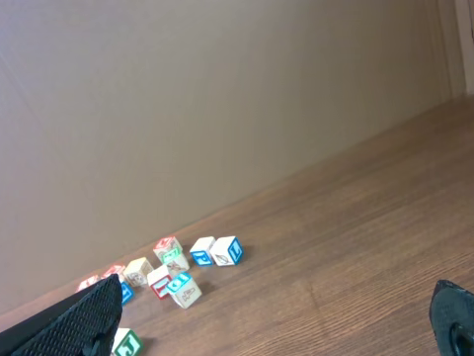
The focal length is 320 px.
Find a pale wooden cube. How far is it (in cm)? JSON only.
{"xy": [227, 251], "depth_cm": 45.0}
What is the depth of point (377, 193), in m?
0.48
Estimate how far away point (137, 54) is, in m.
0.53
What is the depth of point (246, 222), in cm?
55.7
